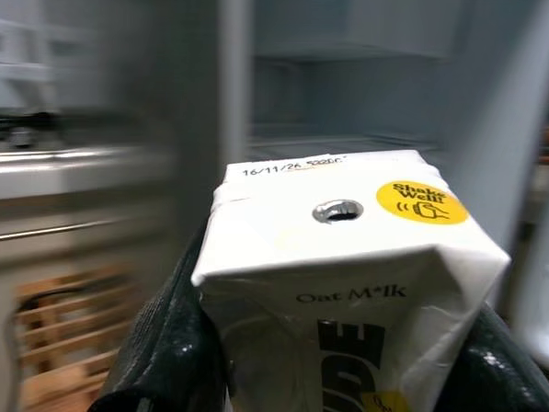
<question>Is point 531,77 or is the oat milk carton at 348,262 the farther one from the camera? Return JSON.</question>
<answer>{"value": "point 531,77"}</answer>
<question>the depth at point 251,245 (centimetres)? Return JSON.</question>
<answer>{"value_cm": 6.0}</answer>
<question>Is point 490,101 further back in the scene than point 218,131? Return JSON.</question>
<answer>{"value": true}</answer>
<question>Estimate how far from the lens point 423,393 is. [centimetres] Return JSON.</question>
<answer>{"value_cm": 6.1}</answer>
